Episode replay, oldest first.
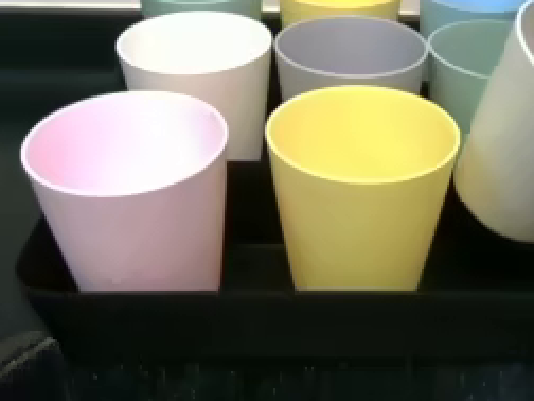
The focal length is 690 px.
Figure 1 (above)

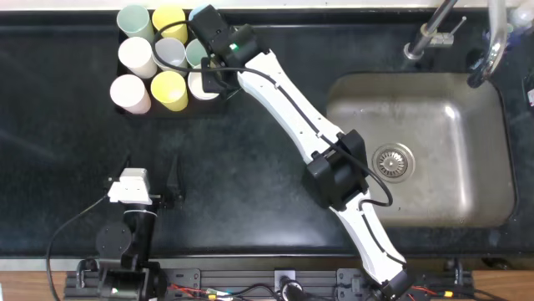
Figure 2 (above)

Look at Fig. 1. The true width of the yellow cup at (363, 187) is 6.7 centimetres.
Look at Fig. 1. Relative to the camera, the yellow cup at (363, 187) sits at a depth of 24.5 centimetres.
